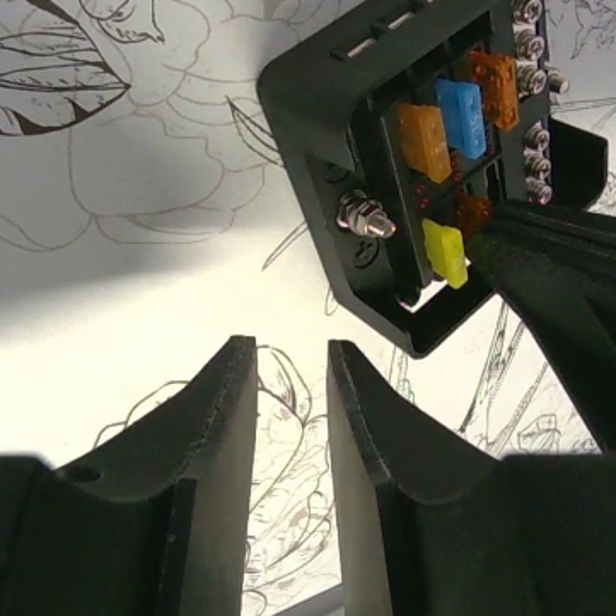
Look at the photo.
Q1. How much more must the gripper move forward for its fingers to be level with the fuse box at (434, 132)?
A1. About 3.9 centimetres.

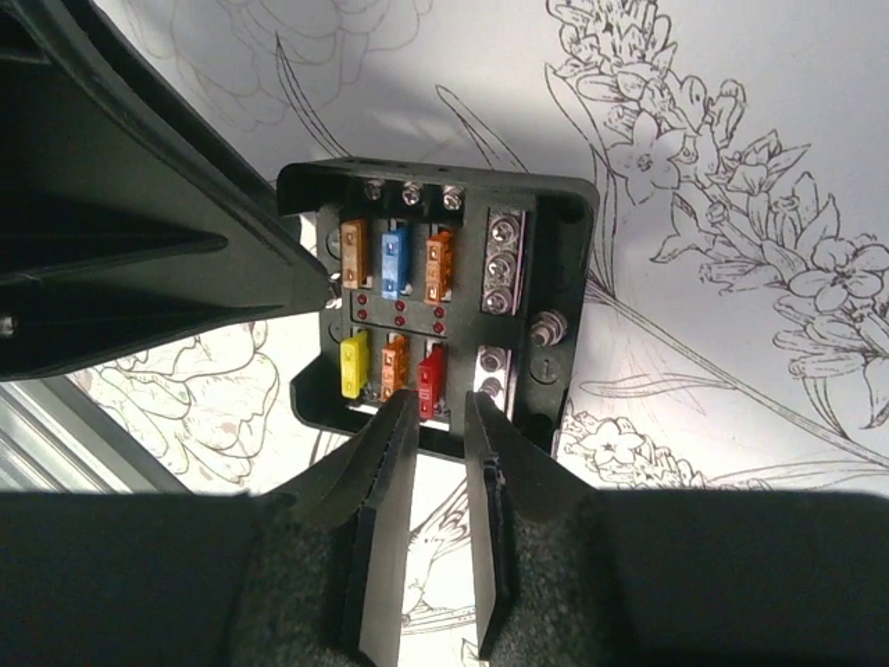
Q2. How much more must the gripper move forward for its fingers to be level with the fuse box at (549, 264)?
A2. About 3.1 centimetres.

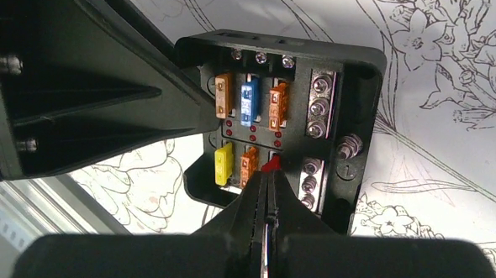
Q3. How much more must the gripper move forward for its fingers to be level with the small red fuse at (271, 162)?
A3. About 0.7 centimetres.

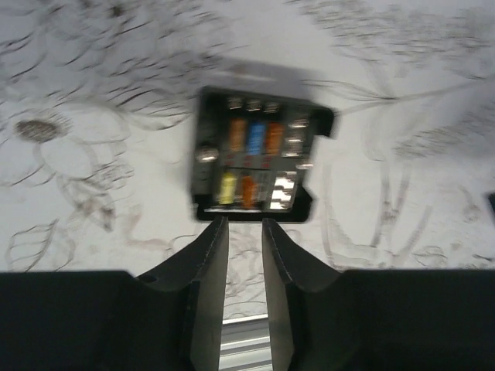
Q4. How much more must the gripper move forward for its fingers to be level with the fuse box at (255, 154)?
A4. About 6.0 centimetres.

